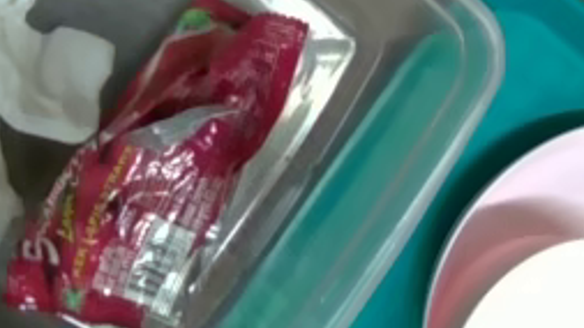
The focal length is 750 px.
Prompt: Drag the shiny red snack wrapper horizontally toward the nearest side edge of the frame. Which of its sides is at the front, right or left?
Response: left

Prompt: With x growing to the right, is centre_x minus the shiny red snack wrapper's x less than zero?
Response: no

